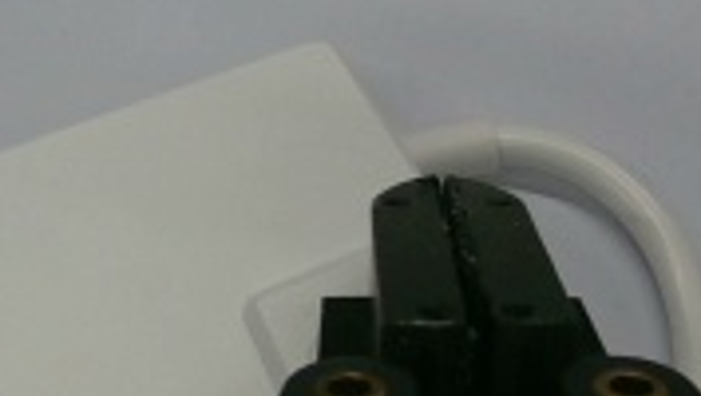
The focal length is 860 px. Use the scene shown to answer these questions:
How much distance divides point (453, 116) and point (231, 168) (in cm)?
5.4

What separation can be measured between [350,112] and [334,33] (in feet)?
0.160

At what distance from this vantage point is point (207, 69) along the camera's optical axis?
0.587 ft

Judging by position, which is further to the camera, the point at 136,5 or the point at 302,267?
the point at 136,5

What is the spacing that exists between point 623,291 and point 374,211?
0.209ft

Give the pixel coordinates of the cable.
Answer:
(635, 207)

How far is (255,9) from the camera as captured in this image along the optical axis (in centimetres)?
18.8

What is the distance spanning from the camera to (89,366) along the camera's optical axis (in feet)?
0.379

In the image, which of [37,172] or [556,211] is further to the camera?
[556,211]

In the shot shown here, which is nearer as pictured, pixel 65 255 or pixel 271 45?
pixel 65 255

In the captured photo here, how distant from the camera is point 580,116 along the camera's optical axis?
6.65 inches

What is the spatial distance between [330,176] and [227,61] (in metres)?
0.058

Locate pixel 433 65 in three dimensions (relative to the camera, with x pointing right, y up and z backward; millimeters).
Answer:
(17, 27, -178)

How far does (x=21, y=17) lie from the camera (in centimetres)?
18.9

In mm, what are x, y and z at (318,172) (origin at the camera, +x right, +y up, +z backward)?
(-5, 4, -133)

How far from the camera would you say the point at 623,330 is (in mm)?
143

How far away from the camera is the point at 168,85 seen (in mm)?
176

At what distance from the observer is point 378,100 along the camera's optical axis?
0.173 m
